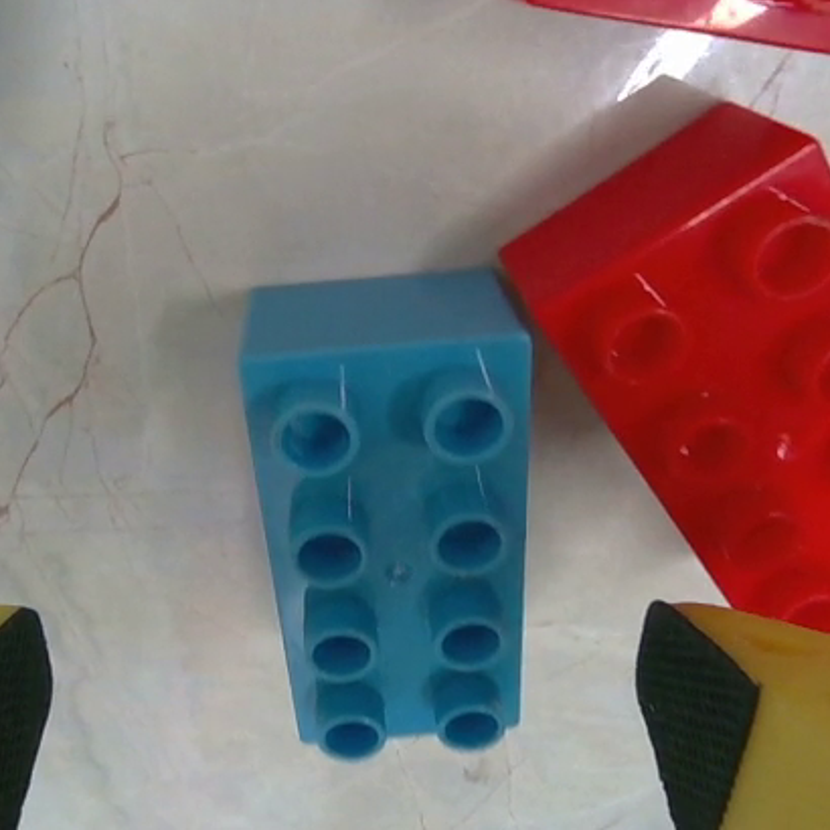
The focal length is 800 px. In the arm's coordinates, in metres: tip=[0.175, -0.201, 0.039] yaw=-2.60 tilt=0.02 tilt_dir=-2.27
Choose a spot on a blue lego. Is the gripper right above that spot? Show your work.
Blue lego: at (391, 505)
Spot straight below the gripper: (342, 622)
Error right in the picture ≈ 0.006 m
Error up in the picture ≈ 0.015 m
Picture right, in the arm's axes = (cos(yaw), sin(yaw)) = (cos(-2.60), sin(-2.60)) = (-0.857, -0.516)
Picture up, in the arm's axes = (-sin(yaw), cos(yaw)) = (0.516, -0.857)
Move = error right · picture right + error up · picture up = 0.006 · (-0.857, -0.516) + 0.015 · (0.516, -0.857) = (0.003, -0.016) m
New position = tip + move = (0.175, -0.201) + (0.003, -0.016) = (0.178, -0.217) m
Length of the move = √(0.003² + (-0.016)²) = 0.016 m
Lined up (within 0.02 m)? 0.016 < 0.02, so yes
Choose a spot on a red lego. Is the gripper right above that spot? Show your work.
Red lego: at (752, 365)
Spot straight below the gripper: (342, 622)
Error right in the picture ≈ 0.044 m
Error up in the picture ≈ 0.033 m
Picture right, in the arm's axes = (cos(yaw), sin(yaw)) = (cos(-2.60), sin(-2.60)) = (-0.857, -0.516)
Picture up, in the arm's axes = (-sin(yaw), cos(yaw)) = (0.516, -0.857)
Move = error right · picture right + error up · picture up = 0.044 · (-0.857, -0.516) + 0.033 · (0.516, -0.857) = (-0.021, -0.051) m
New position = tip + move = (0.175, -0.201) + (-0.021, -0.051) = (0.154, -0.252) m
Length of the move = √((-0.021)² + (-0.051)²) = 0.055 m
Lined up (within 0.02 m)? 0.055 ≥ 0.02, so no
